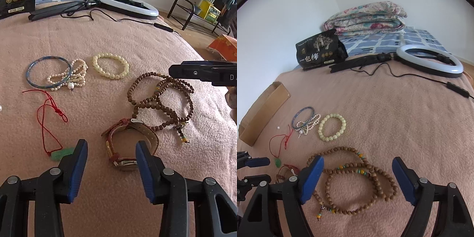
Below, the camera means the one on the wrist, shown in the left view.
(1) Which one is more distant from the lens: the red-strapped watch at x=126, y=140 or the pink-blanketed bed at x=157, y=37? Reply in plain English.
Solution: In terms of distance to the camera, between the red-strapped watch at x=126, y=140 and the pink-blanketed bed at x=157, y=37 the larger belongs to the pink-blanketed bed.
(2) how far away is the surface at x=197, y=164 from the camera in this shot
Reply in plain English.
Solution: The distance from the camera to the surface at x=197, y=164 is 0.183 metres.
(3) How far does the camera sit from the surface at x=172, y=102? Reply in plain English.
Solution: Along the camera's viewing axis, the surface at x=172, y=102 is 0.224 metres out.
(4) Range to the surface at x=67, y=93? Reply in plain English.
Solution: The surface at x=67, y=93 is at a depth of 0.180 metres.
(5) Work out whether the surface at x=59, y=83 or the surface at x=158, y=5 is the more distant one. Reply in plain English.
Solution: Of the surface at x=59, y=83 and the surface at x=158, y=5, the more remote from the camera is the surface at x=158, y=5.
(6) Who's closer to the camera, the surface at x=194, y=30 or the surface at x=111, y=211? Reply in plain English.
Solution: Of the surface at x=111, y=211 and the surface at x=194, y=30, the one nearer the lens is the surface at x=111, y=211.
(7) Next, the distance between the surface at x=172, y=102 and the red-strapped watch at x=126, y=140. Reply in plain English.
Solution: Straight-line distance, the surface at x=172, y=102 to the red-strapped watch at x=126, y=140: 0.106 metres.
